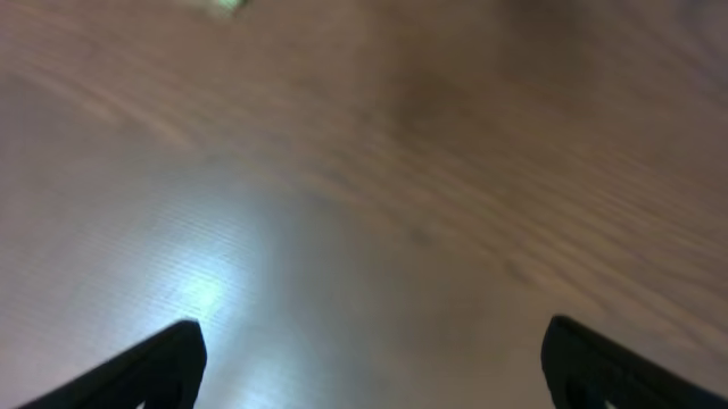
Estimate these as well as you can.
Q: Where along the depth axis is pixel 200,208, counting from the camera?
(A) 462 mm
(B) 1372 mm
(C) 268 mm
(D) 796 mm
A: (C)
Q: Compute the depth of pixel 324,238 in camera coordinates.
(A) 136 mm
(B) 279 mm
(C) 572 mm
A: (B)
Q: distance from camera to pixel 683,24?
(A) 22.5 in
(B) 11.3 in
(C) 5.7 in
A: (B)
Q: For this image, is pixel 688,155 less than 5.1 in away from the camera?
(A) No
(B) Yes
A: (A)
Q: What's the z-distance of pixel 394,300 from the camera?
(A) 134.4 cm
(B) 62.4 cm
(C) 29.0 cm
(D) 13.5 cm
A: (C)
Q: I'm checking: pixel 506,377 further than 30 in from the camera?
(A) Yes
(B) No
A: (B)
